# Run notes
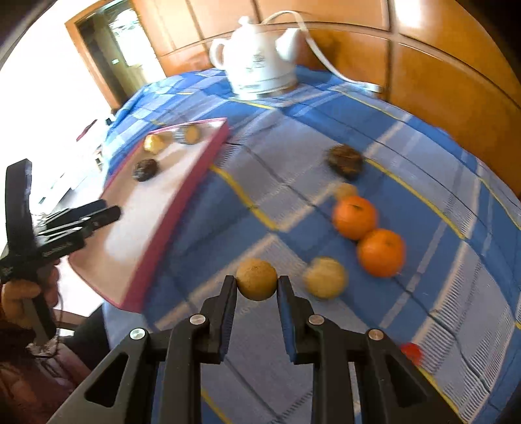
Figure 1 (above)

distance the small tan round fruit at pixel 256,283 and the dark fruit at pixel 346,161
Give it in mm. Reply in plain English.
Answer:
About 169 mm, straight-line.
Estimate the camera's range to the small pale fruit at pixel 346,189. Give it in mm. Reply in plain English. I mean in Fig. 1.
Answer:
The depth is 183 mm.
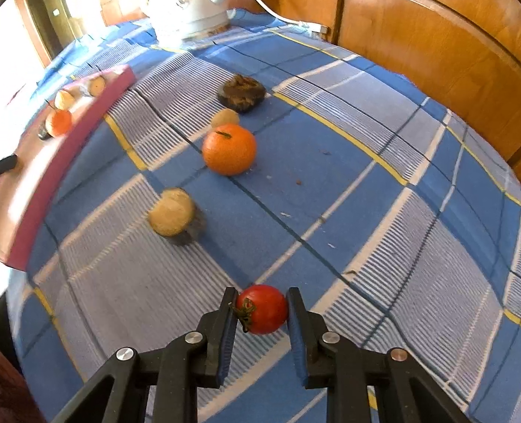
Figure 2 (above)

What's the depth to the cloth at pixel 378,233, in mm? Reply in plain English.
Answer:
Its depth is about 155 mm.
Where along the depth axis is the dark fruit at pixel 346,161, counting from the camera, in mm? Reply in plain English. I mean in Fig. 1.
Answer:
Roughly 198 mm.
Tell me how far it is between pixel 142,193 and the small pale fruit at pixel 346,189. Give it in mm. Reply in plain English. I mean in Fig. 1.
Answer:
Somewhere around 283 mm.
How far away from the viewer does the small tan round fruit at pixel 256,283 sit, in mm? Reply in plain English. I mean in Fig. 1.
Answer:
Its depth is about 111 mm.
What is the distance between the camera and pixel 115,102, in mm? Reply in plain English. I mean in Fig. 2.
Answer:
It's about 239 mm away.
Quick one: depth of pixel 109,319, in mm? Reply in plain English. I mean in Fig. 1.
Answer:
I'd estimate 180 mm.
